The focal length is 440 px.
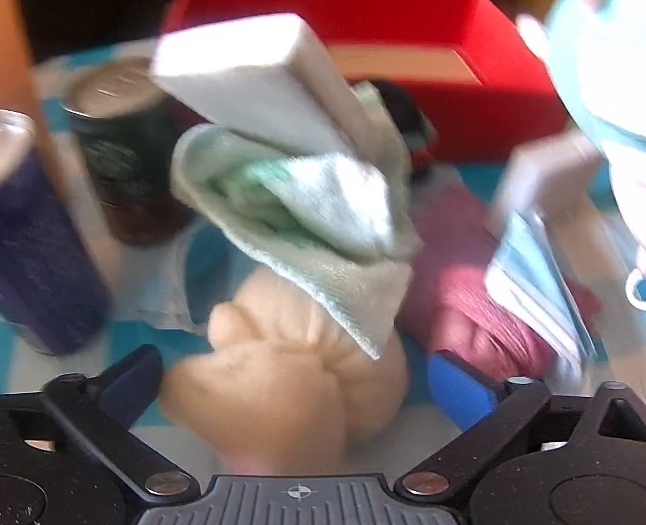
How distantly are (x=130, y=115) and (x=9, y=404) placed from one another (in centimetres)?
12.4

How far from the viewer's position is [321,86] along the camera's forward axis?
123 millimetres

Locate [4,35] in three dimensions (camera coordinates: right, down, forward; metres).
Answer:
(-0.142, -0.102, 0.138)

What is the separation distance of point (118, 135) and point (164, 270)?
0.079 metres

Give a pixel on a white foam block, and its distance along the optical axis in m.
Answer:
(259, 87), 0.119 m

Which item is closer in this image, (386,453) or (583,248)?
(386,453)

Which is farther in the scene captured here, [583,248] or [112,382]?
[583,248]

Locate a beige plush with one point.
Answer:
(294, 385)

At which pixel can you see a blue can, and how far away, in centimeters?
(7, 239), 11.7 centimeters

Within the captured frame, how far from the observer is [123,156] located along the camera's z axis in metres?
0.164

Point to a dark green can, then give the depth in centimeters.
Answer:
(130,151), 16.4 centimeters

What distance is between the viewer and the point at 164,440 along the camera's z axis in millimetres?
169

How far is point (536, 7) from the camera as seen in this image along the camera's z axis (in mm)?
865

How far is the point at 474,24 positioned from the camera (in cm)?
35.5

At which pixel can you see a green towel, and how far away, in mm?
[318, 210], 144 mm

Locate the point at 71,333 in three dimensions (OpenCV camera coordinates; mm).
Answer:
(-111, 32, 170)

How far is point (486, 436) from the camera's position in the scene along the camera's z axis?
7.5 centimetres

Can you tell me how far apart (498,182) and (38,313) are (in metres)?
0.282

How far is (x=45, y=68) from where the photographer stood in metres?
0.341

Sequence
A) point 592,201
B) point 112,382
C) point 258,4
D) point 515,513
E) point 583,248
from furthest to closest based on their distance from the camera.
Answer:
point 258,4 > point 592,201 > point 583,248 > point 112,382 > point 515,513

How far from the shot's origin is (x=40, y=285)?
0.457ft

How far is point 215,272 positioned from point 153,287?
33 mm

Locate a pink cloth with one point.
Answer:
[464,292]
